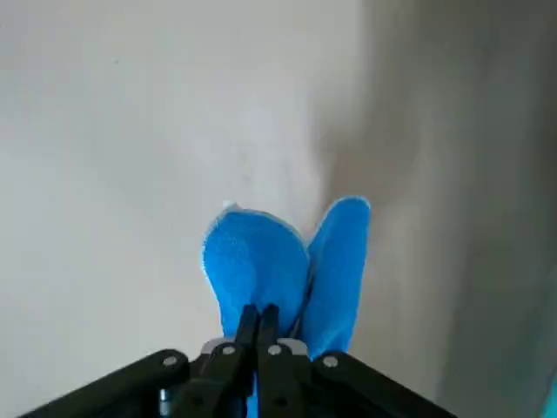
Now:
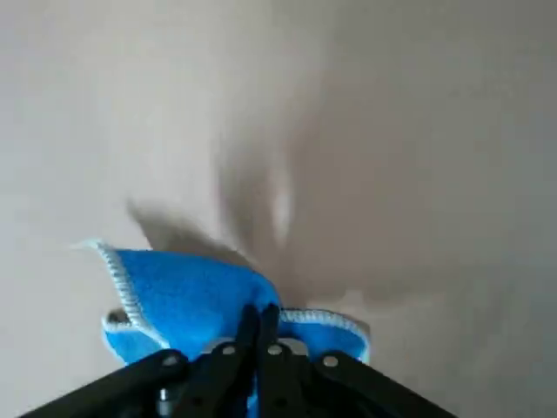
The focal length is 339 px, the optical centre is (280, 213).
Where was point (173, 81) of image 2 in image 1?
[168, 104]
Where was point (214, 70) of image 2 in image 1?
[183, 99]
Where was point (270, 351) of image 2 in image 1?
on the gripper
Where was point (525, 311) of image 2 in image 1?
[320, 193]
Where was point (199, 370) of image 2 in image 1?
on the gripper
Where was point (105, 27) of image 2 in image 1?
[140, 84]
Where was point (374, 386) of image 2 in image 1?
on the gripper
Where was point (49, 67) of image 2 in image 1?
[116, 101]
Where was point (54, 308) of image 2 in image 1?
[111, 222]
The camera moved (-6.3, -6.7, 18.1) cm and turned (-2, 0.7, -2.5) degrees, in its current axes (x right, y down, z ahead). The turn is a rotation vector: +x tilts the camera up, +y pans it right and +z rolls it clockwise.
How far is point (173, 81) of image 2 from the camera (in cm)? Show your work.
Match in image 1: (168, 104)
Lens distortion: small
With the camera's turn undone = (168, 104) rotated by (2, -0.7, 2.5) degrees = (167, 85)
Shift in x = 167 - 173 = -6 px, too small to triangulate
Depth ≈ 12.7 cm
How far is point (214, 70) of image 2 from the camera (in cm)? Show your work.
Match in image 1: (183, 99)
Lens distortion: small
With the camera's turn undone = (183, 99) rotated by (2, -0.7, 2.5) degrees = (183, 81)
Shift in x = 183 - 214 = -31 px
Pixels from centre = 183 - 280 = -97 px
Depth = (focal length × move right - pixels from centre × move ahead) / shift = (339 × (-6.3) - (-97) × 18.1) / (-31) = (-2135.7 - (-1755.7)) / (-31) = -380 / (-31) = 12.3 cm
